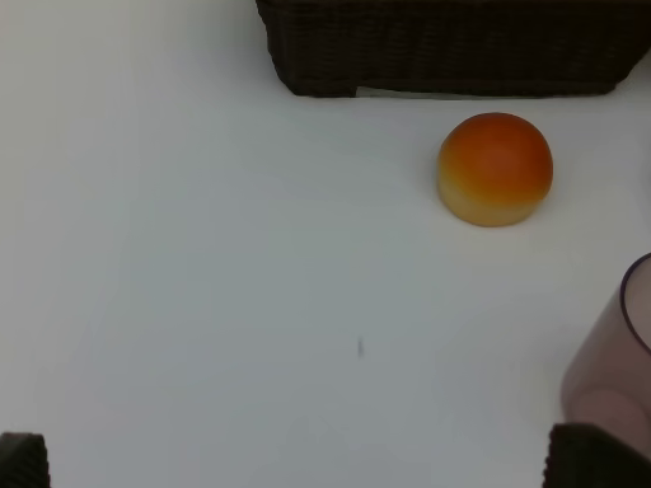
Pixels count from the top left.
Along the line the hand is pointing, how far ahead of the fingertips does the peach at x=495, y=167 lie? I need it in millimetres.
324 mm
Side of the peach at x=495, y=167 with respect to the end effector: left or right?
right
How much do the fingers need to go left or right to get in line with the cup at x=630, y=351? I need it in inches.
5.5 in right
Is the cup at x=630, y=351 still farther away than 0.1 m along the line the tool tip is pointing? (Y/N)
Y
